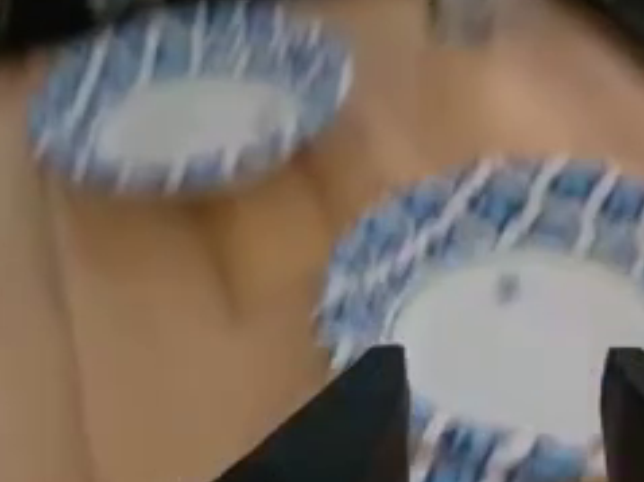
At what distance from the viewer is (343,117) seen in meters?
0.54

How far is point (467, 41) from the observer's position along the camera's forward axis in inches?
23.57

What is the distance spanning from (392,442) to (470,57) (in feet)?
1.73

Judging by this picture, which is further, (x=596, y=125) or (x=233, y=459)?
(x=596, y=125)

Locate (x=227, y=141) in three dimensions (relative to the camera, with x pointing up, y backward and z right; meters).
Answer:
(0.058, -0.519, -0.053)

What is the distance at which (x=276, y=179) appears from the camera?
501 millimetres

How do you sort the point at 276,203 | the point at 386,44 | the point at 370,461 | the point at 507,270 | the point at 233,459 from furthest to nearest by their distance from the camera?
1. the point at 386,44
2. the point at 276,203
3. the point at 507,270
4. the point at 233,459
5. the point at 370,461

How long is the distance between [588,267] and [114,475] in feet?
0.76

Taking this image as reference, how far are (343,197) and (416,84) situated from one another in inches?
4.79

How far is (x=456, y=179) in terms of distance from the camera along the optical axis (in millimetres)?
425

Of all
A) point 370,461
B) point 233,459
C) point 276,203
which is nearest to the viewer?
point 370,461

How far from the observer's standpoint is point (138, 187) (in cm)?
45.9

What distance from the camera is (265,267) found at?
0.45 m

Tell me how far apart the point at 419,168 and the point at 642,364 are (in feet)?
1.32

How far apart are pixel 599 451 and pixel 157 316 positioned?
219mm

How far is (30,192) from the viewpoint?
51.3 cm

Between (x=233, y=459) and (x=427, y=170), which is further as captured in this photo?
(x=427, y=170)

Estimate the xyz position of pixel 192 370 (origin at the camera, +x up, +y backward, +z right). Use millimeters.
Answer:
(-58, -399, -56)

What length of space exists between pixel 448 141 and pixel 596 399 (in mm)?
205

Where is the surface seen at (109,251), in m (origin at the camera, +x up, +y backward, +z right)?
(-0.006, -0.468, -0.109)

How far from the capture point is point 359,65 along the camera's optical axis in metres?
0.59

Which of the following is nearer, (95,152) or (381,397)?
(381,397)

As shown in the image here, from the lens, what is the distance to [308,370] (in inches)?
15.47
